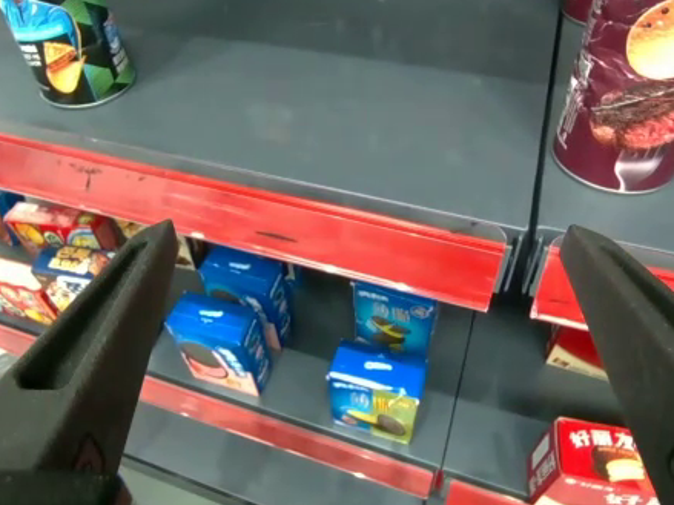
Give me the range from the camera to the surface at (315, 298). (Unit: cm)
70.9 cm
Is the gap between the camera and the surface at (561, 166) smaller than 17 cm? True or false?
false
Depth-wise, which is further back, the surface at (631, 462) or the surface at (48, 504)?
the surface at (631, 462)
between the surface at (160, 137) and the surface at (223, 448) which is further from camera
the surface at (223, 448)
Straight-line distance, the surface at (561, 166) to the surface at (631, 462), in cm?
33.5 cm
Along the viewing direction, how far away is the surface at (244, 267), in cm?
58.3 cm
